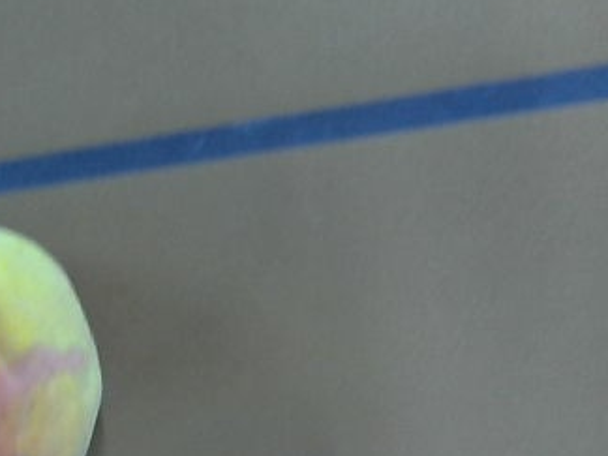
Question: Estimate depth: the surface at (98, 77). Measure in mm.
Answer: 259 mm

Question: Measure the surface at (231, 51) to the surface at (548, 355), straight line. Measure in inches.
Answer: 5.0 in

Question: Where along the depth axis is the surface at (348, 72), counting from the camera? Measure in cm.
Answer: 25.7 cm

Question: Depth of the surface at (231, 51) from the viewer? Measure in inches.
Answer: 10.1 in

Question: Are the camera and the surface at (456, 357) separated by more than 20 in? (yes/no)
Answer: no

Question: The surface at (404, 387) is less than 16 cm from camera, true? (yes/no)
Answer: no

